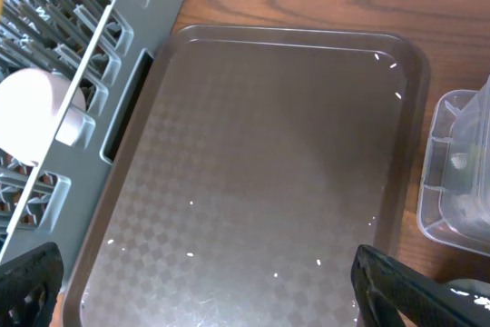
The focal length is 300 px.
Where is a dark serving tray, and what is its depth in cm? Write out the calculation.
Pixel: (257, 182)
Edges: (111, 174), (405, 188)
Apparent size = √((405 − 111)² + (188 − 174)²) = 294 px
Real size ≈ 30.9 cm
Depth = focal length × real size ÷ apparent size = 300 × 30.9 ÷ 294 = 31.5 cm
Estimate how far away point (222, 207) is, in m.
0.31
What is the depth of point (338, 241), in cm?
26.7
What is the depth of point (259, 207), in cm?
29.9
